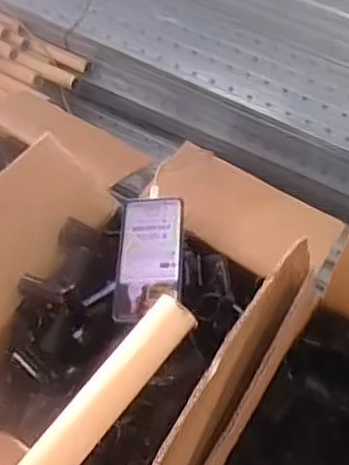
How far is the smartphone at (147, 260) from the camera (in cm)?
73.7
